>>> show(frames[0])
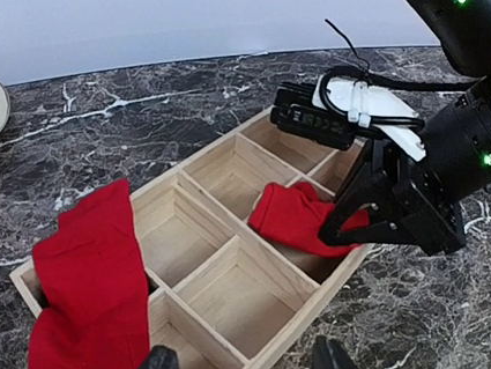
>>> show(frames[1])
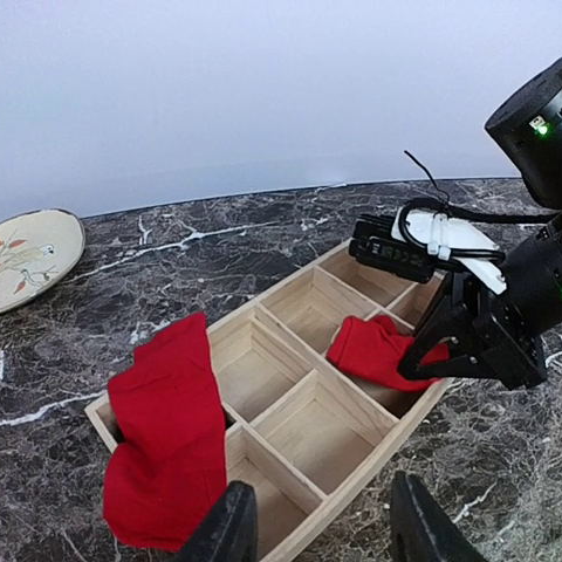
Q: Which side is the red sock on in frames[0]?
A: left
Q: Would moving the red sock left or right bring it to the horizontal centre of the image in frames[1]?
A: right
